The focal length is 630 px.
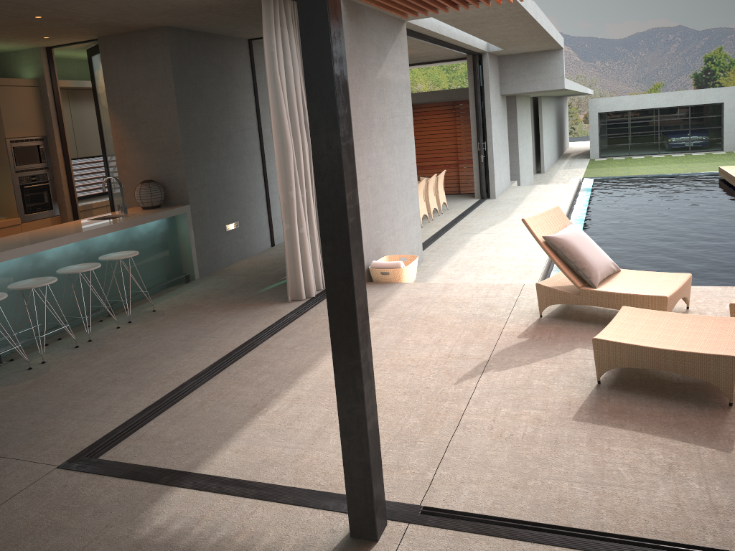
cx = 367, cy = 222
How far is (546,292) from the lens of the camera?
5148 mm

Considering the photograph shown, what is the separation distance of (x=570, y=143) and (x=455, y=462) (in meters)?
42.0

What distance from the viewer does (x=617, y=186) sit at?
14741 mm

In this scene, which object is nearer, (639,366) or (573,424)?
(573,424)

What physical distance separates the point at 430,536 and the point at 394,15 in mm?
6508

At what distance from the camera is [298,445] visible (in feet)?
11.4

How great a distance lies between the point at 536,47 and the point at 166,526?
13.1m

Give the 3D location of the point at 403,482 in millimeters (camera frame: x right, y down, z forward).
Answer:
(171, 1249, 3044)

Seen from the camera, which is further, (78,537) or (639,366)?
(639,366)

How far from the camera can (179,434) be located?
12.3 feet

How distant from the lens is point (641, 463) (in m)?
3.02

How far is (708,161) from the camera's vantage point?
79.3 feet

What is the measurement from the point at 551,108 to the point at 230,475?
27.4 m

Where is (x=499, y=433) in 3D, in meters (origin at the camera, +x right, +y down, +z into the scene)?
(0.71, 1.14, 3.42)

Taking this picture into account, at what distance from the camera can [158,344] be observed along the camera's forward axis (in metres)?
5.33

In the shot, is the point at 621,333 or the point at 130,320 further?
the point at 130,320

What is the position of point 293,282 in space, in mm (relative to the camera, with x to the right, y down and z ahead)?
(-728, 594, 6274)

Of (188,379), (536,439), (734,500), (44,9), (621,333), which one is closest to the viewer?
(734,500)

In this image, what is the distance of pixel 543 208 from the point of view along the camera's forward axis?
12.6m

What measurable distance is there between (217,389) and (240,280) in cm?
308

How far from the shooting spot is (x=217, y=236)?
8.00 metres

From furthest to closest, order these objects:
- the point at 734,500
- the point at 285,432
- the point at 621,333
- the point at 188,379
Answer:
1. the point at 188,379
2. the point at 621,333
3. the point at 285,432
4. the point at 734,500

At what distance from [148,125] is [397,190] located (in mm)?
3089
